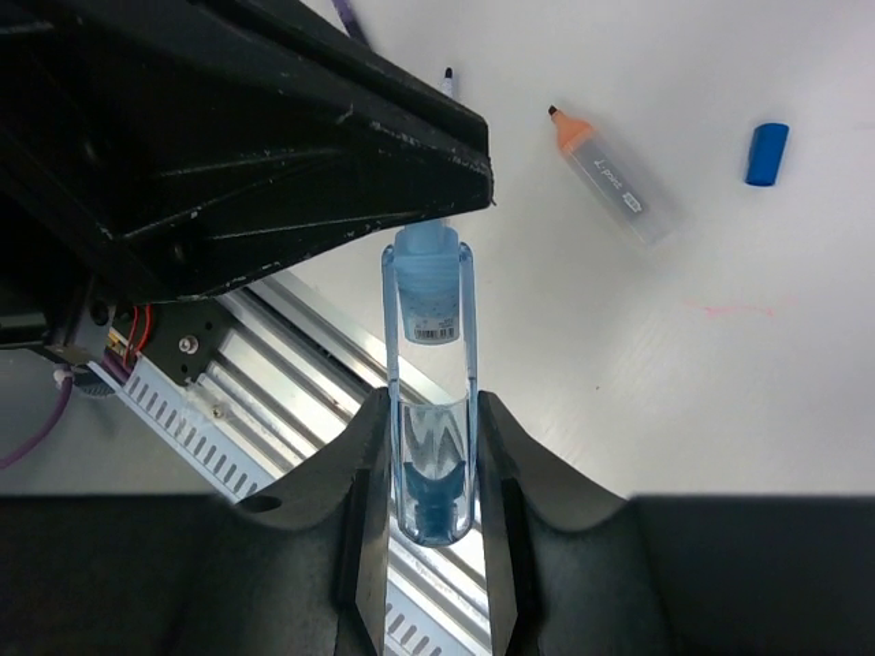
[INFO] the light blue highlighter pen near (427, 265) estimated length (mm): 86
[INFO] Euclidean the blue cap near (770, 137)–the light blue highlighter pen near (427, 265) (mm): 254
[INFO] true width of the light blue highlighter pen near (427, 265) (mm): 23
